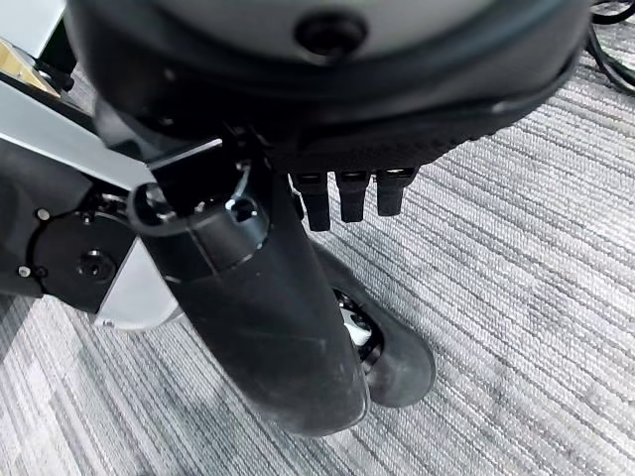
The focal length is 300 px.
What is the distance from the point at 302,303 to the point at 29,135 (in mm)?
117

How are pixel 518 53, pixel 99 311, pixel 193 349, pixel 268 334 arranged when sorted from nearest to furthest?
pixel 518 53, pixel 268 334, pixel 99 311, pixel 193 349

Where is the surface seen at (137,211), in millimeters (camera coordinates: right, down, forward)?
(-36, -7, 61)

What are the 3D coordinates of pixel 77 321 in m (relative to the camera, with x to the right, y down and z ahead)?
(-0.368, 0.116, 0.466)

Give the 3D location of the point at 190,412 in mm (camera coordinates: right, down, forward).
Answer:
(-153, 201, 366)

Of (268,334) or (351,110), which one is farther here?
(268,334)

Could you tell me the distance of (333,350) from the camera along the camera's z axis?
86 mm

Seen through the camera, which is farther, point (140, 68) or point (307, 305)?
point (307, 305)

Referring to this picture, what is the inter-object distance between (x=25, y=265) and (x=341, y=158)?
0.14 m

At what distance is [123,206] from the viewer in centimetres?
12.2

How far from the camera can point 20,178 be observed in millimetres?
110

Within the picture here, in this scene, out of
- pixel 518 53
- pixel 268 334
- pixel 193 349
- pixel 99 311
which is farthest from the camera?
pixel 193 349

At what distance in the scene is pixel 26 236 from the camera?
0.390 ft

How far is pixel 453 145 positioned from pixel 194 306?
64 mm

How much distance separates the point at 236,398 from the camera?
35.0cm

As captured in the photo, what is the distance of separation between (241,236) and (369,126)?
0.105ft

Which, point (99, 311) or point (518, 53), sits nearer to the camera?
point (518, 53)

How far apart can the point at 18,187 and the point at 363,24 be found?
0.450 ft

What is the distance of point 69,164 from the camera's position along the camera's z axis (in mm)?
109

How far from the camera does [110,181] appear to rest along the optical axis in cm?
11.3

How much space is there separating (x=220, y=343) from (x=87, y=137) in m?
0.10

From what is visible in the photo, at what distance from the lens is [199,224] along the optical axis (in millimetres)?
57

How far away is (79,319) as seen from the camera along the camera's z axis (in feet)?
1.53
